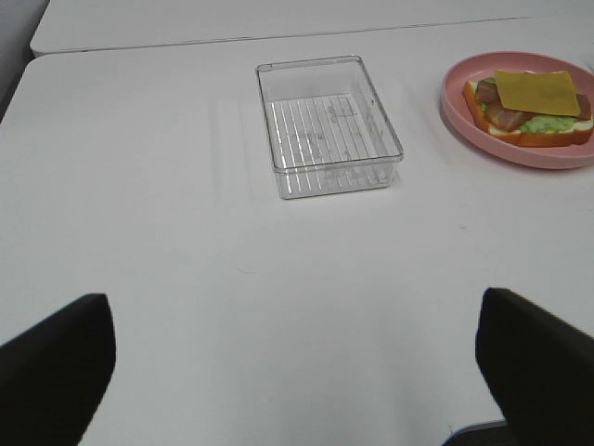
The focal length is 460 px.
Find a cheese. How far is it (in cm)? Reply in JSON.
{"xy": [548, 93], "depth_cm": 54.0}
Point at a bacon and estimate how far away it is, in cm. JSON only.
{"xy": [506, 120], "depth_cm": 51.7}
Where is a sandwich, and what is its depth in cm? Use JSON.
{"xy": [524, 109], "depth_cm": 52.1}
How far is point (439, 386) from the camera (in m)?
0.350
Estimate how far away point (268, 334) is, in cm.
37.9
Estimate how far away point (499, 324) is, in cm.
11.0
